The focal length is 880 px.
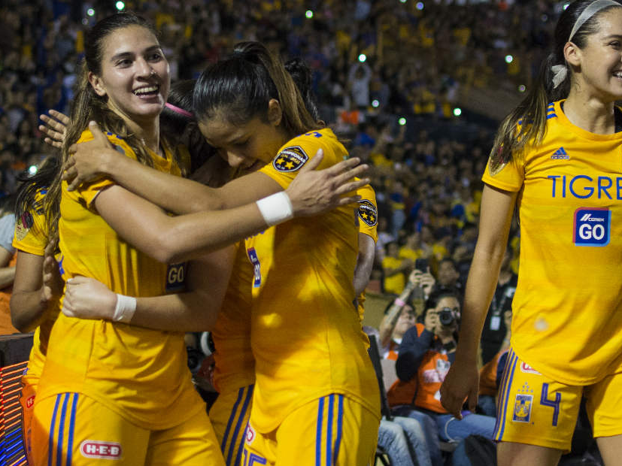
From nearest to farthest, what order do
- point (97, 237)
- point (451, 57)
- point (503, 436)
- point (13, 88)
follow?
point (97, 237), point (503, 436), point (13, 88), point (451, 57)

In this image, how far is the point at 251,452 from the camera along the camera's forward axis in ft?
9.22

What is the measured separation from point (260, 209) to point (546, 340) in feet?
4.25

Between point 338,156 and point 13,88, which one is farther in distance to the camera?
point 13,88

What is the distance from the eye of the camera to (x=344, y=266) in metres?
2.79

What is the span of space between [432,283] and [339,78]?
44.8 feet

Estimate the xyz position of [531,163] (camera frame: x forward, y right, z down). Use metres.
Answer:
(3.32, 0.83, -0.26)

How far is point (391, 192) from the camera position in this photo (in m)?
16.9

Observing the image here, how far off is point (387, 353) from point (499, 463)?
13.2ft

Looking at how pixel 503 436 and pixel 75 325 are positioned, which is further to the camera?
pixel 503 436

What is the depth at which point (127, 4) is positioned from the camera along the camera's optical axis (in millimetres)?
17444

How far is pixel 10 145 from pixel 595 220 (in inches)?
409

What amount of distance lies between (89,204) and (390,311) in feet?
15.2

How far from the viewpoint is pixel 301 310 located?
2.69 m

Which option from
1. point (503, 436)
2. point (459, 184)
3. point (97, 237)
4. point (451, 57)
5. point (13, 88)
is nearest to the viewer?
point (97, 237)

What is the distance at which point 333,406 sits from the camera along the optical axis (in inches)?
101

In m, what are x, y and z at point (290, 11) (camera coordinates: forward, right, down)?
(21.12, -0.49, -5.31)

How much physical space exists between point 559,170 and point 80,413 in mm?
1905

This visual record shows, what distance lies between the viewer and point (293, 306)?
106 inches

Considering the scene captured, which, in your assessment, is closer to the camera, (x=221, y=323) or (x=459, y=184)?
(x=221, y=323)

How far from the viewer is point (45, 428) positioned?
2.59 meters

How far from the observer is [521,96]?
23.7 meters

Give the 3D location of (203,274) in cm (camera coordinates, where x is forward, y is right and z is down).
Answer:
(280, -34, 13)
